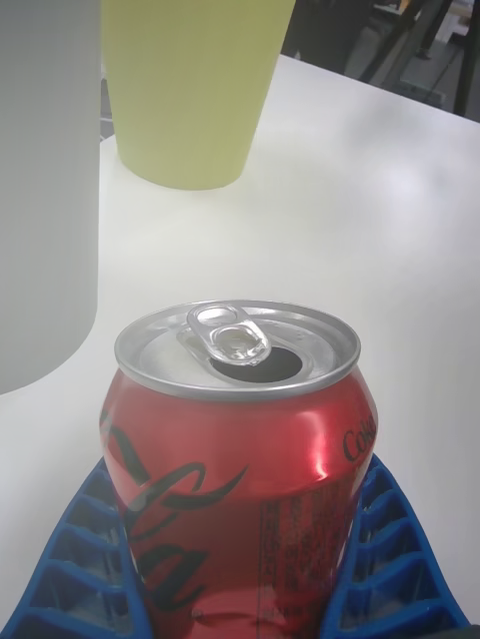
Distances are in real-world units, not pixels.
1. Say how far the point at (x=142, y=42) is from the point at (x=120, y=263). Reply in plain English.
A string stretched from the point at (x=142, y=42) to the point at (x=120, y=263) would measure 18.9 cm.
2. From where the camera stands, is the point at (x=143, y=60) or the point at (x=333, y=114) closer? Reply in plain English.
In the comparison between the point at (x=143, y=60) and the point at (x=333, y=114), the closer to the camera is the point at (x=143, y=60).
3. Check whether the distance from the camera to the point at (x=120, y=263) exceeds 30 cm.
Yes
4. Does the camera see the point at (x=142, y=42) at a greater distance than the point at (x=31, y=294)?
Yes
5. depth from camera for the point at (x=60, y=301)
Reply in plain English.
In camera coordinates, the point at (x=60, y=301) has a depth of 24.2 cm.
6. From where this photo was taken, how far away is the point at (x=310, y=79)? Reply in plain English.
The point at (x=310, y=79) is at a depth of 80.4 cm.
